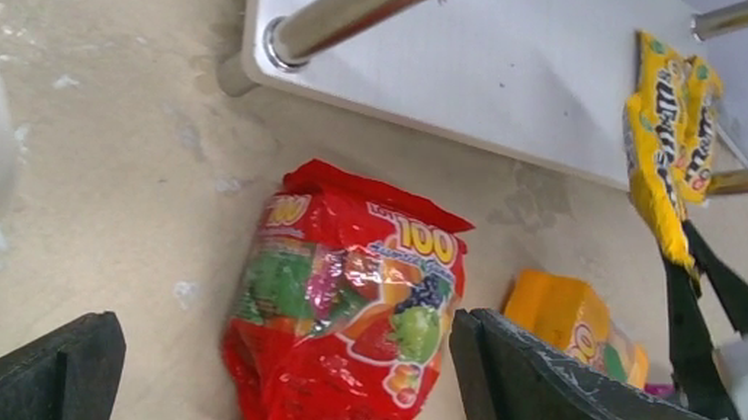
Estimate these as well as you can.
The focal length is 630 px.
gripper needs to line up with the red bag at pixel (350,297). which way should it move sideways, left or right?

Right.

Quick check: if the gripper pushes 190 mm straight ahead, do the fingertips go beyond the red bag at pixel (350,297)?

Yes.

